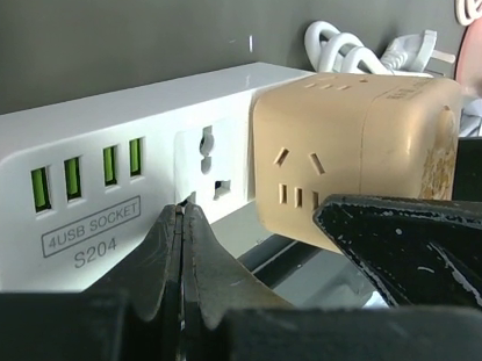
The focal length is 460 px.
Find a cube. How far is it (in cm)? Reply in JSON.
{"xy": [347, 151], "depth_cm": 14.4}
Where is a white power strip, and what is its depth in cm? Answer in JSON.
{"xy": [93, 193], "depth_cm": 12.7}
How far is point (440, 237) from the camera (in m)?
0.123
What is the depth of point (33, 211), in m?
0.113
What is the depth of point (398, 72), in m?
0.290
